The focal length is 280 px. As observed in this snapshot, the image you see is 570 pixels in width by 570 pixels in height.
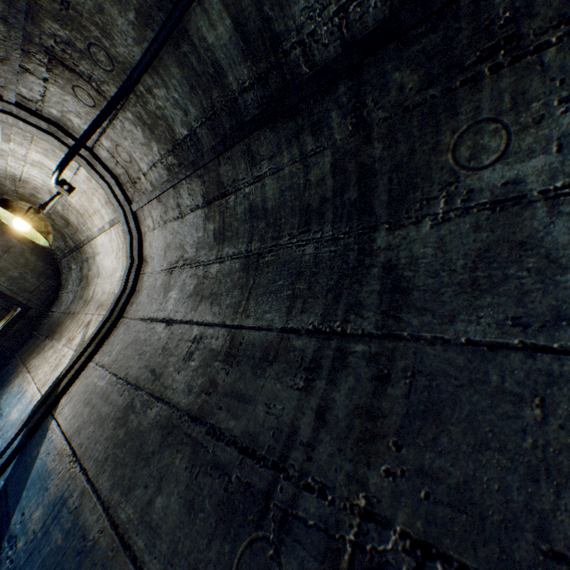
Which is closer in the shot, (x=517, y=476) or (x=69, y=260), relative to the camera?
(x=517, y=476)

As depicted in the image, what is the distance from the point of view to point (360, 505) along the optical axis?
1.67 ft

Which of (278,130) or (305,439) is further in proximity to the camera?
(278,130)

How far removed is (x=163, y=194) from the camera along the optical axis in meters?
1.79

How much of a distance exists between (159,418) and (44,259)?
4.89 m

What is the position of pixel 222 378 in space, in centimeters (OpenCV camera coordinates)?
(-21, 31, 95)

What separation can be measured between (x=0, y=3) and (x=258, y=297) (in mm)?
1569

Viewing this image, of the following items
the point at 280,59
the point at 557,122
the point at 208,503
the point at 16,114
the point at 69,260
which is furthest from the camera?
the point at 69,260

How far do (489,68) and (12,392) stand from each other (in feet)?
12.8

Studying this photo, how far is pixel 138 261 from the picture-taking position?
6.96 feet

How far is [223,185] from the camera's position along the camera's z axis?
54.4 inches

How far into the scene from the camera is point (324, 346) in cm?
77

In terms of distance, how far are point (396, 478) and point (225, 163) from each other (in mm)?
1320

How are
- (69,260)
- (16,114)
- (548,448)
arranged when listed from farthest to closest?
(69,260), (16,114), (548,448)

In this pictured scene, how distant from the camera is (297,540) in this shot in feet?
1.75

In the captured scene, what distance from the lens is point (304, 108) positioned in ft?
3.26

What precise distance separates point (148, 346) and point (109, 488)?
64cm

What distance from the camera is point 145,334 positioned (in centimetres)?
158

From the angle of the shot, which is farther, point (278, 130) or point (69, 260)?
point (69, 260)

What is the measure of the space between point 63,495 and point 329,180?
1.53m

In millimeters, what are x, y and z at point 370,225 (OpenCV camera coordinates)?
(249, -173, 834)

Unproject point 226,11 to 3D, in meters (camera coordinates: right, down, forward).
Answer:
(-0.20, -0.93, 0.97)

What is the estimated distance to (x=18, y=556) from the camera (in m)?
1.02
